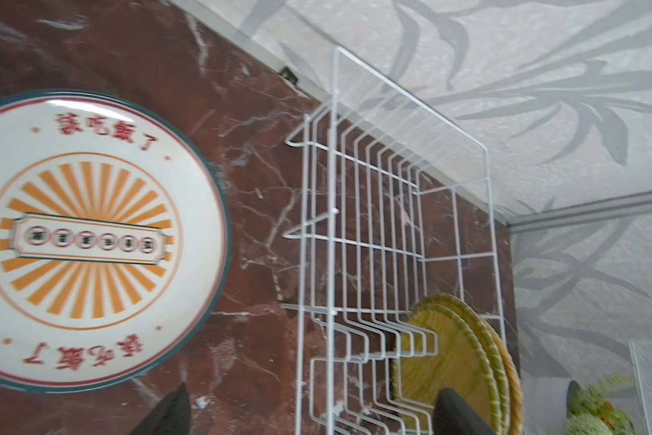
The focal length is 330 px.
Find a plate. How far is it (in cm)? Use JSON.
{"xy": [58, 251], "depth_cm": 23.6}
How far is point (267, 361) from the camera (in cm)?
35.2
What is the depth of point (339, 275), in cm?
44.0
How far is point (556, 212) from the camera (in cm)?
82.4
